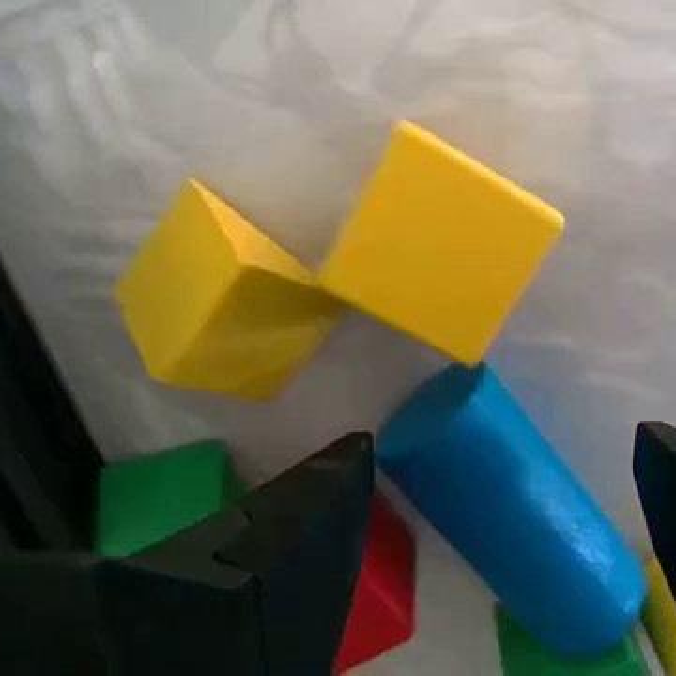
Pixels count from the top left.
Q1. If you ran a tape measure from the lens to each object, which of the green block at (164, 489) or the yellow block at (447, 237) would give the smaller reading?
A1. The yellow block

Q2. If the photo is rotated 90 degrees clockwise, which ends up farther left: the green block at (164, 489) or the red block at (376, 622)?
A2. The red block

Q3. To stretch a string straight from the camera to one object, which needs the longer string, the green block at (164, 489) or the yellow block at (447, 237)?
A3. The green block

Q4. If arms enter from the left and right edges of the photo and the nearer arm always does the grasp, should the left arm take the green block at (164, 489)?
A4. Yes

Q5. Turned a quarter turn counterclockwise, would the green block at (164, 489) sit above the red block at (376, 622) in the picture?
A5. No

